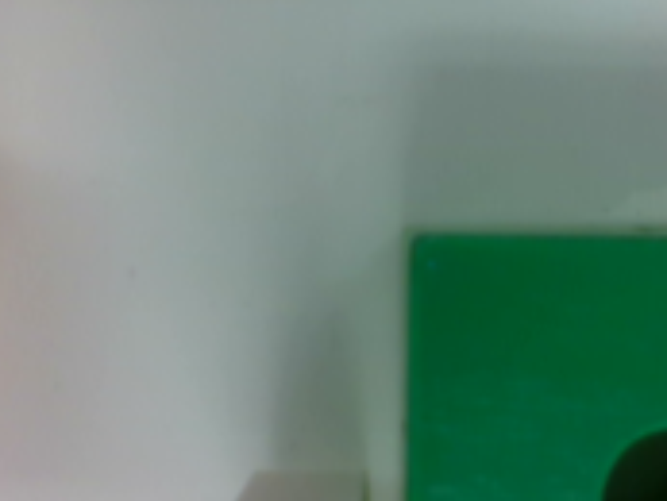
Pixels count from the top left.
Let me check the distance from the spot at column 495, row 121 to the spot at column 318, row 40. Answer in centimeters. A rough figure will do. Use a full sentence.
The 3D distance between the spot at column 495, row 121 and the spot at column 318, row 40 comes to 2 cm.
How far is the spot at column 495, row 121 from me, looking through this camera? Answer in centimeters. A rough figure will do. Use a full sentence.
In this image, the depth of the spot at column 495, row 121 is roughly 14 cm.
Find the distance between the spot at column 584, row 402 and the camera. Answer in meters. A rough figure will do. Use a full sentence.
The camera sees the spot at column 584, row 402 at a depth of 0.11 m.
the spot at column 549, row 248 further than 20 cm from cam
no
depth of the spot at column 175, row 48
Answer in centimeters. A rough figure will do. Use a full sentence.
The spot at column 175, row 48 appears at a camera distance of 14 cm.
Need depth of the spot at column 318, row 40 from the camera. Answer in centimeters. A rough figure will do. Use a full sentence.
The distance from the camera to the spot at column 318, row 40 is 14 cm.
